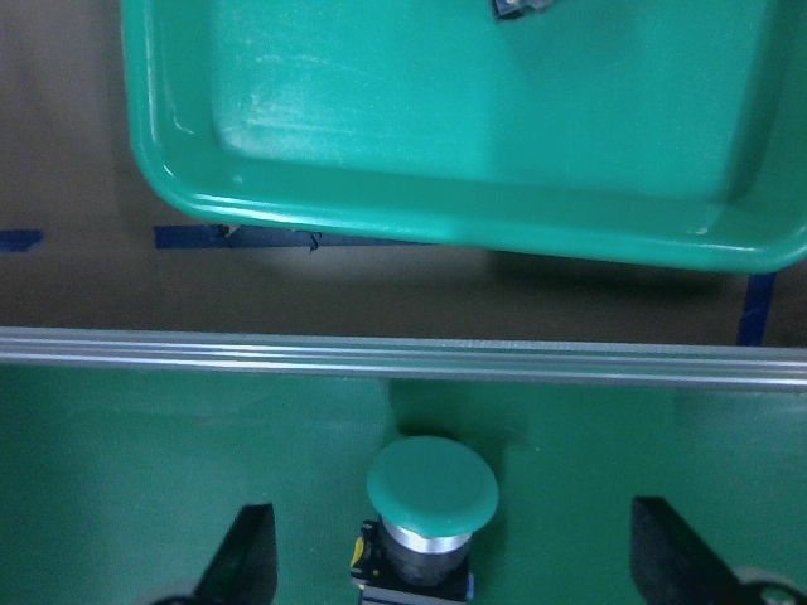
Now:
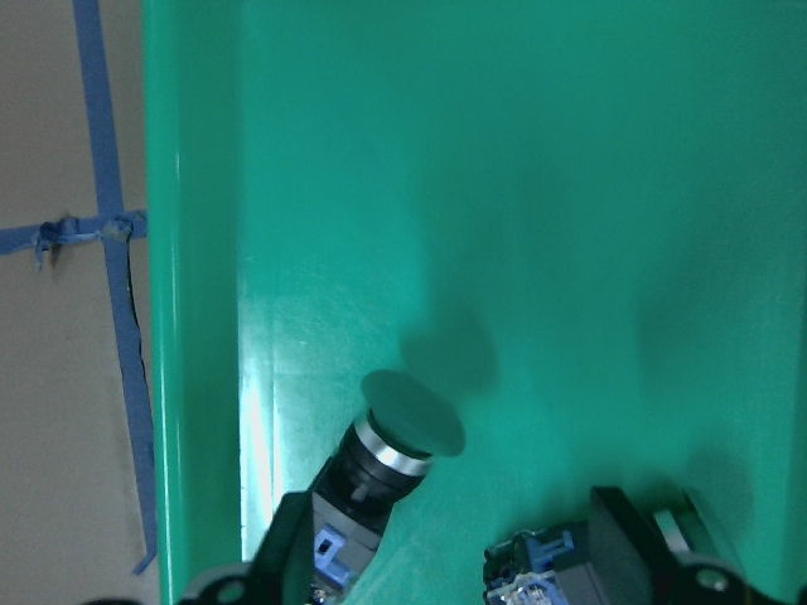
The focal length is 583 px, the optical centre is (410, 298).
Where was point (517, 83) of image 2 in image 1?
out of view
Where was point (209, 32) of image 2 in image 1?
out of view
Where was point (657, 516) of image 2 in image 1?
on the gripper
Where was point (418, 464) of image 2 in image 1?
moved
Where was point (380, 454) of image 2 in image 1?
moved
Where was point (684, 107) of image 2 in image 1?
out of view
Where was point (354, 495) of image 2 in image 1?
moved
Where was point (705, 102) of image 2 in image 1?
out of view
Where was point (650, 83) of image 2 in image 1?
out of view
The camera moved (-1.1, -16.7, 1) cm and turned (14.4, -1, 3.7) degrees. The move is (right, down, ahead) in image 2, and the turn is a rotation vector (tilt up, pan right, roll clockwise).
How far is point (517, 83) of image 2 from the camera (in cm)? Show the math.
In image 1: out of view, so can't triangulate
Depth ≈ 19.8 cm
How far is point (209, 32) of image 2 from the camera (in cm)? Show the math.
In image 1: out of view, so can't triangulate
Depth ≈ 19.5 cm
